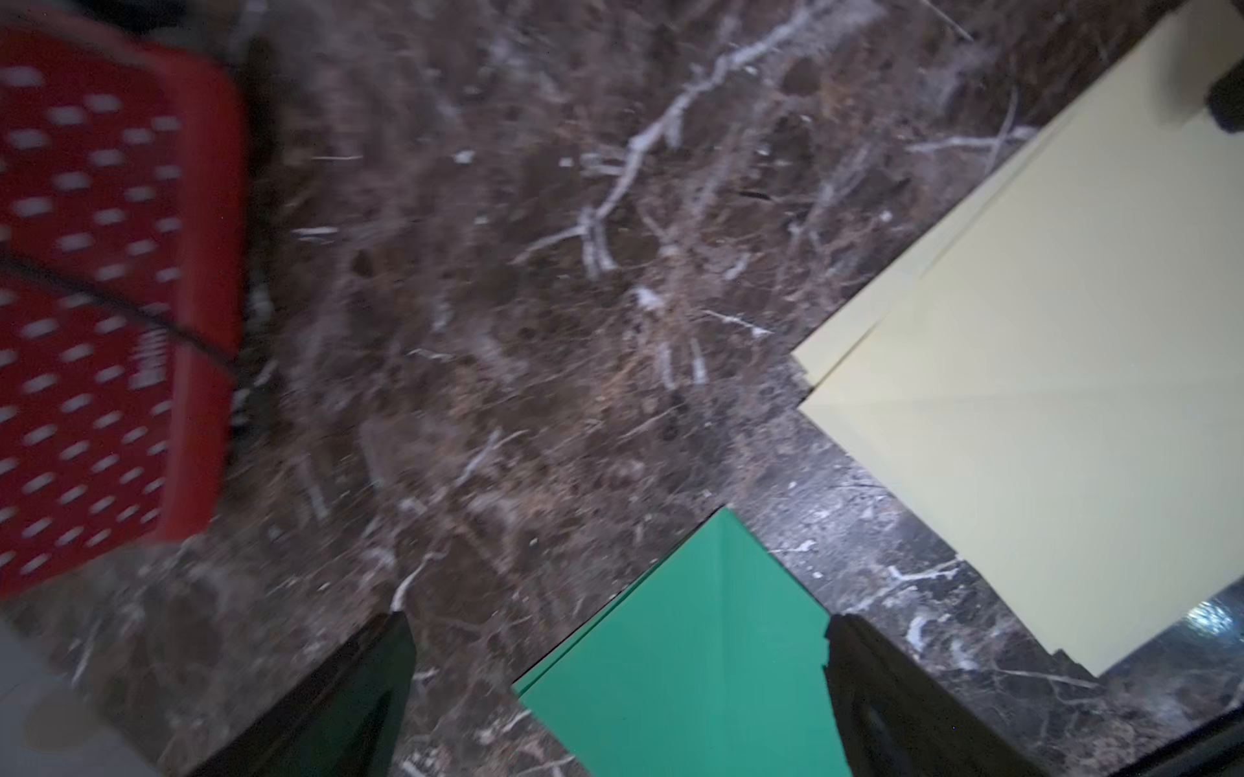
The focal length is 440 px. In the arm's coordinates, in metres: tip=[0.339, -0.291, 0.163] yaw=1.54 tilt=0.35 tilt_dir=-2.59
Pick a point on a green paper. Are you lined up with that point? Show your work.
Green paper: at (684, 686)
Spot straight below the gripper: (671, 436)
Error right in the image ≈ 0.010 m
Error up in the image ≈ -0.148 m
Image right, in the arm's axes = (cos(yaw), sin(yaw)) = (cos(1.54), sin(1.54)) = (0.031, 1.000)
Image up, in the arm's axes = (-sin(yaw), cos(yaw)) = (-1.000, 0.031)
Move = error right × image right + error up × image up = 0.010 × (0.031, 1.000) + (-0.148) × (-1.000, 0.031) = (0.148, 0.005) m
Target = tip + move = (0.339, -0.291) + (0.148, 0.005) = (0.487, -0.286) m
Distance to move = √(0.148² + 0.005²) = 0.148 m
Lined up (within 0.02 m)? 0.148 ≥ 0.02, so no
